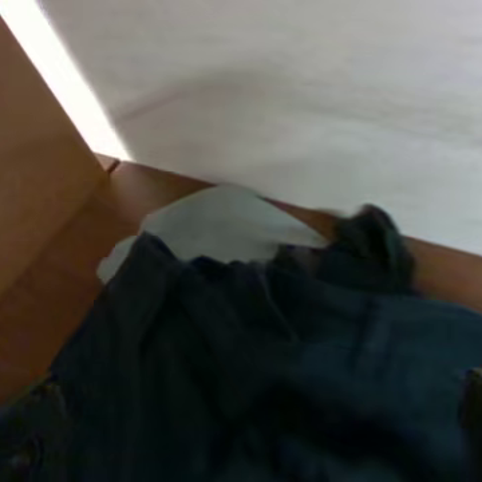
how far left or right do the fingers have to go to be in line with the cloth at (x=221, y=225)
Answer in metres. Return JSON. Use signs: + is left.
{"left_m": 0.043}
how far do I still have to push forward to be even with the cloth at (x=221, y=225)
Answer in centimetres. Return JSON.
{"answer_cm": 30.7}
